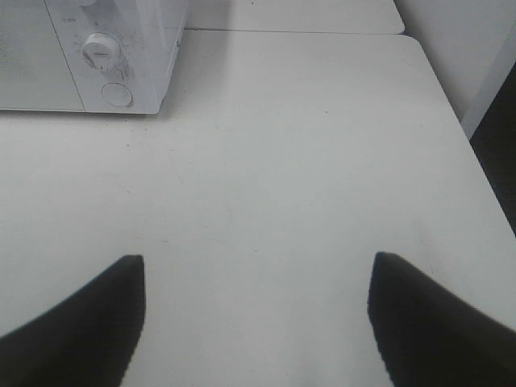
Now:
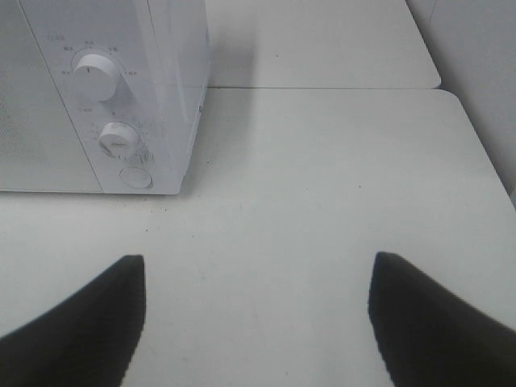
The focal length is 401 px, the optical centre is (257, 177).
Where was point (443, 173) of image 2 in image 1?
[402, 102]
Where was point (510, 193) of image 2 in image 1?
[461, 121]
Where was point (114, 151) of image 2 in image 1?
[96, 61]
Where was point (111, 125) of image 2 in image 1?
[94, 35]
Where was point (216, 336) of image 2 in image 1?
[193, 226]
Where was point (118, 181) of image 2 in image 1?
[100, 99]
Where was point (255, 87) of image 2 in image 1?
[231, 29]
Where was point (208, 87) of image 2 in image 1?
[185, 27]
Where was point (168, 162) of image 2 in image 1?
[148, 78]
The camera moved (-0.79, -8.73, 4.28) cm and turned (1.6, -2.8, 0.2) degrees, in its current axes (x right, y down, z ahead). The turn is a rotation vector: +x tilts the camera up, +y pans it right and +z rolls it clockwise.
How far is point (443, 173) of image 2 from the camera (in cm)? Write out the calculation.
Same point in image 1: (402, 102)
Lens distortion: small
Without the rotation = (402, 102) rotated by (-1.6, 2.8, -0.2) degrees = (424, 112)
Shift in y = 112 - 173 = -61 px
Pixels from centre = 112 - 177 = -65 px
Depth = (focal length × move down - pixels from centre × move ahead) / shift = (401 × (-8.73) - (-65) × 4.28) / (-61) = (-3500.73 - (-278.2)) / (-61) = -3222.53 / (-61) = 52.8 cm
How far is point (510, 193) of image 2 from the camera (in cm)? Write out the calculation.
Same point in image 1: (461, 121)
Lens distortion: small
Without the rotation = (461, 121) rotated by (-1.6, 2.8, -0.2) degrees = (485, 130)
Shift in y = 130 - 193 = -63 px
Pixels from centre = 130 - 177 = -47 px
Depth = (focal length × move down - pixels from centre × move ahead) / shift = (401 × (-8.73) - (-47) × 4.28) / (-63) = (-3500.73 - (-201.16)) / (-63) = -3299.57 / (-63) = 52.4 cm
